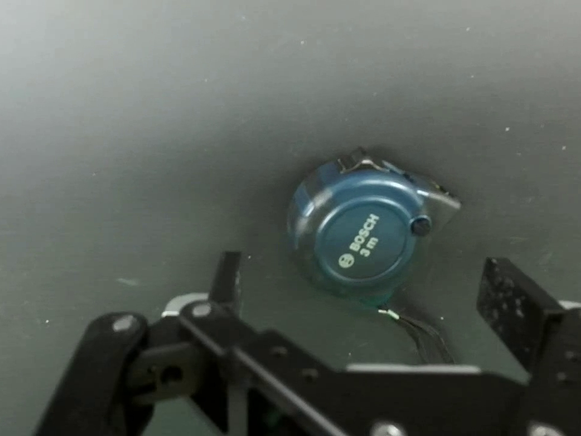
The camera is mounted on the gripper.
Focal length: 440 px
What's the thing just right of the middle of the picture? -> It's a blue Bosch tape measure.
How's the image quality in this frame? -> It's dim and a bit soft and hazy, with the top left brighter than the rest.
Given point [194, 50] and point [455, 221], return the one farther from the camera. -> Point [455, 221]
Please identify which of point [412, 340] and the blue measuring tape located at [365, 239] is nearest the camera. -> The blue measuring tape located at [365, 239]
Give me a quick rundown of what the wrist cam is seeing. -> A blue Bosch 3 m tape measure with a dark strap is lying on a plain dark grey-green surface. Black gripper fingers and linkages come in from the bottom and reach up on either side, and nothing is being held.
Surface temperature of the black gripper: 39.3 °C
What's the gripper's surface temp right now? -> 39.3 °C
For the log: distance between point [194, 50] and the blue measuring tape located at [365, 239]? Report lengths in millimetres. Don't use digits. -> One hundred six millimetres
